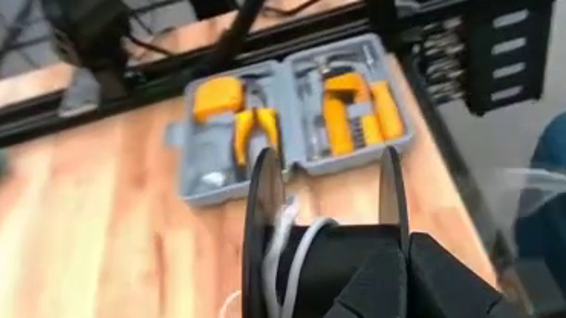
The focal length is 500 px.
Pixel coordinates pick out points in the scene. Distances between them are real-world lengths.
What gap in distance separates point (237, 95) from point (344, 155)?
178mm

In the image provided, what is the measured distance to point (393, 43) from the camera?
63.4cm

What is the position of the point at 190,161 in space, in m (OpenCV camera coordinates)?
(-0.101, 0.003, 0.573)

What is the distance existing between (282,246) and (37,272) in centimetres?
49.7

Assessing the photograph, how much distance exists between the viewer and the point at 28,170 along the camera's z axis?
677 mm

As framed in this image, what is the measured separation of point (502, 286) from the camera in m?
0.357

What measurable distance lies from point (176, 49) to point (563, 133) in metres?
0.560

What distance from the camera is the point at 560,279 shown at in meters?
0.661

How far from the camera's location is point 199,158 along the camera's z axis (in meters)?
0.578

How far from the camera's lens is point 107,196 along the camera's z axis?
600 millimetres

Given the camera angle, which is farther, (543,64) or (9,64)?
(9,64)

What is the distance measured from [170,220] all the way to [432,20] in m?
0.417

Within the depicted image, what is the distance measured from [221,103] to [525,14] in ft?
1.386

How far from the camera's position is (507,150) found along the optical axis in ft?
4.542

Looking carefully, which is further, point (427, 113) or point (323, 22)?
point (323, 22)

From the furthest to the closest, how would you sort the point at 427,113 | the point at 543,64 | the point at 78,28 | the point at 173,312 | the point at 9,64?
the point at 9,64 → the point at 543,64 → the point at 78,28 → the point at 427,113 → the point at 173,312

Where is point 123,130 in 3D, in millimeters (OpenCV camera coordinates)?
(-204, -36, 680)

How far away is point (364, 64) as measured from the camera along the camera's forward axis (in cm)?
60.0

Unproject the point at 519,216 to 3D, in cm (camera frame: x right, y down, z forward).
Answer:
(34.5, 8.3, 68.2)

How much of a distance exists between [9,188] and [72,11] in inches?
9.35

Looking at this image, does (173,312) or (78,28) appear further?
(78,28)

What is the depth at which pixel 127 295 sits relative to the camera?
19.40 inches

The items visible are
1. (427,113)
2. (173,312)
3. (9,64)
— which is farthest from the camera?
(9,64)
